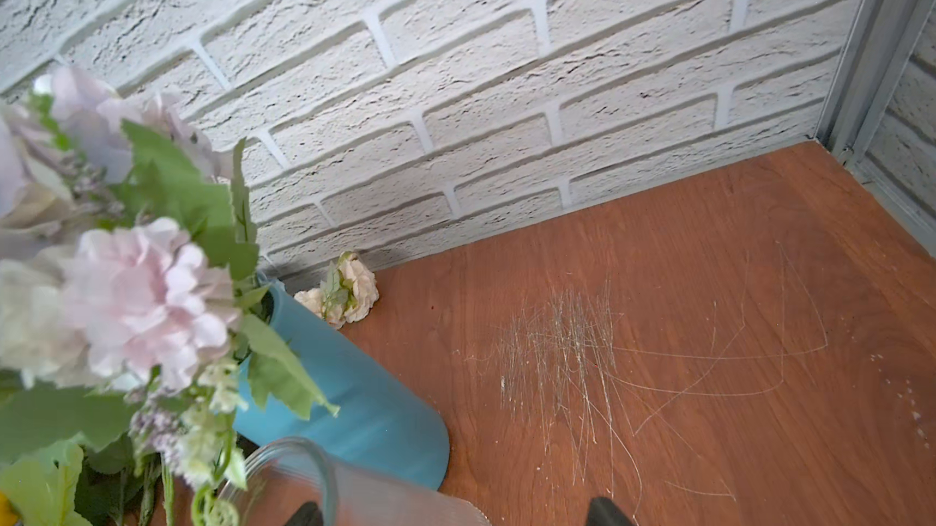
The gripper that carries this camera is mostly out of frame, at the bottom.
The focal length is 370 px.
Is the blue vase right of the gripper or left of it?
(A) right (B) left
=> B
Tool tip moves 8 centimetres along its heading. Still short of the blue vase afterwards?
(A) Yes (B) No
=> A
